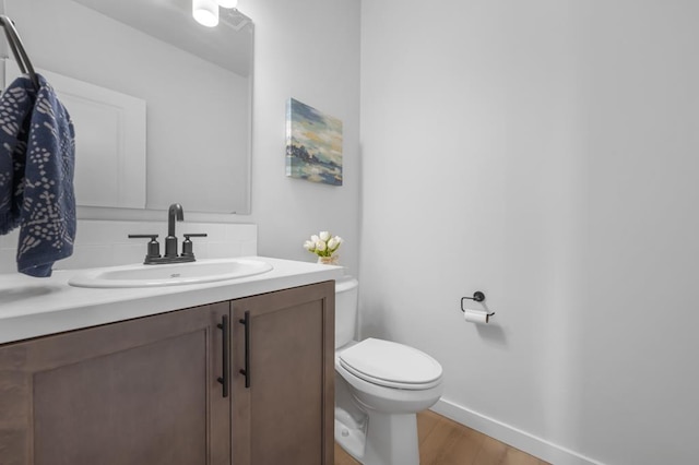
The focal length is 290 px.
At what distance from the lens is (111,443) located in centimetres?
54

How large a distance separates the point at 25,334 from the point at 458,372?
1682mm

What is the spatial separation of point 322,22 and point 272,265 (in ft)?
4.96

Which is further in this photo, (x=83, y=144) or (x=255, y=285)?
(x=83, y=144)

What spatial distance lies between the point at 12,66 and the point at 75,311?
2.73 ft

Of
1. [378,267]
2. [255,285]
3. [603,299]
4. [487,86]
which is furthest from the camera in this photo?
[378,267]

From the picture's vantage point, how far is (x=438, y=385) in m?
1.15

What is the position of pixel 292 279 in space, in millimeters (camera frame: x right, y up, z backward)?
(-170, -141, -870)

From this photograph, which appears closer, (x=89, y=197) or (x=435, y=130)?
(x=89, y=197)

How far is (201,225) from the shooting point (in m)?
1.19

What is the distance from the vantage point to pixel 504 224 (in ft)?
4.68

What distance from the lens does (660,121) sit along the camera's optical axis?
1091 millimetres

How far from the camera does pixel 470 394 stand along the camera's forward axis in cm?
155

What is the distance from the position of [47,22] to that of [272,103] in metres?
0.79

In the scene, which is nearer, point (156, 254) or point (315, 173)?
point (156, 254)

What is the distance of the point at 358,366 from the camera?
3.92 feet

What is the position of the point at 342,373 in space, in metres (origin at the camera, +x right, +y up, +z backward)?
(-0.03, -0.59, -1.23)

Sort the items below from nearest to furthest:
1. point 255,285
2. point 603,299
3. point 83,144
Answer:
point 255,285 < point 83,144 < point 603,299

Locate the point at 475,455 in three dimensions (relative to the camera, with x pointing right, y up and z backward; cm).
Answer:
(58, -103, -136)

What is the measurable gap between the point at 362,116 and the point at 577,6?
3.87 feet

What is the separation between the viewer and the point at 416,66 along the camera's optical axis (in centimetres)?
173

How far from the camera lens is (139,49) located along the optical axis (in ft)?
3.39

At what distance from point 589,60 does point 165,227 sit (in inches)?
71.9
